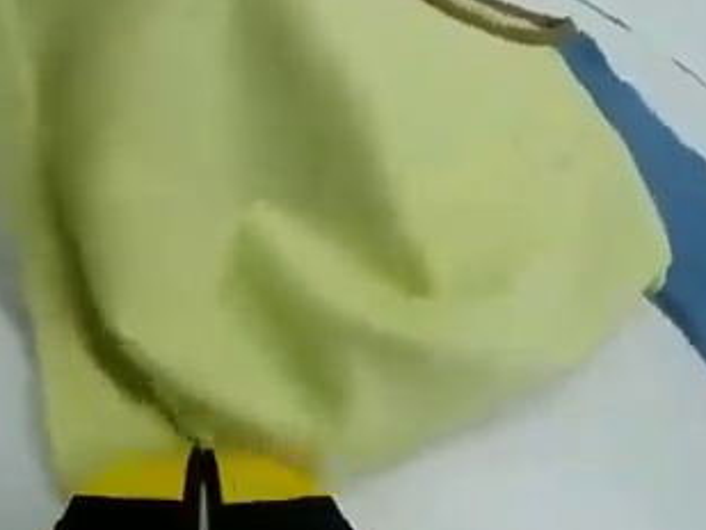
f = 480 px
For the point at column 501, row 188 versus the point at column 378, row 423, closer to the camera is the point at column 378, row 423.
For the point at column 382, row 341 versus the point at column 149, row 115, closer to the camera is the point at column 149, row 115.
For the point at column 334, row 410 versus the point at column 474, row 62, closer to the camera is the point at column 334, row 410.
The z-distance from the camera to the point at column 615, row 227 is 20.8 cm.
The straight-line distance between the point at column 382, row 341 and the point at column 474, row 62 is 19.6 cm.
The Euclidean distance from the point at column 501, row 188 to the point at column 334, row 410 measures 12.6 cm.
